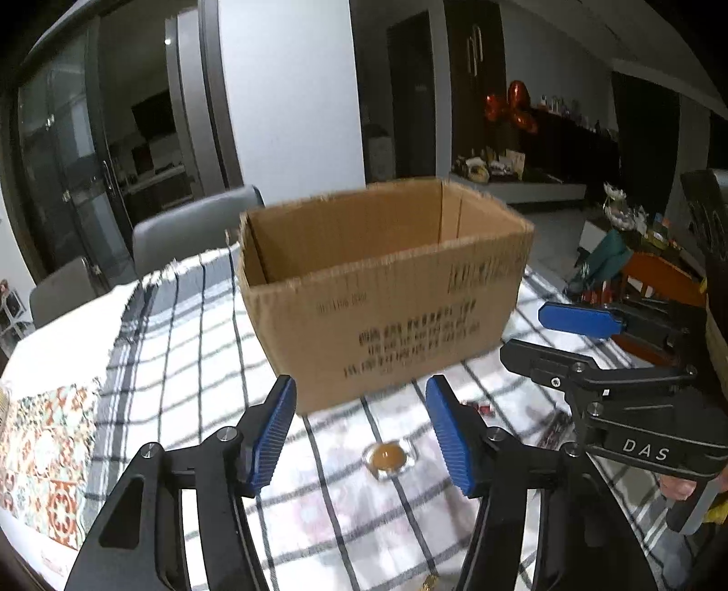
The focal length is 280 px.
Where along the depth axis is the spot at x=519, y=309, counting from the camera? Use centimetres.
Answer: The spot at x=519, y=309 sits about 33.7 cm away.
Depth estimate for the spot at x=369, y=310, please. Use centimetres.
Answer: Looks like 18.6 cm.
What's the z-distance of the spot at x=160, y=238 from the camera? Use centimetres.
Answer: I'd estimate 53.8 cm.
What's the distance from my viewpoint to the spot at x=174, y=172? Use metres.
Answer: Roughly 2.339 m from the viewpoint.
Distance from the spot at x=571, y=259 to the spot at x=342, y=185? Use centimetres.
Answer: Roughly 180.1 cm.
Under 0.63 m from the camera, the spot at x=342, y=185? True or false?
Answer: False.
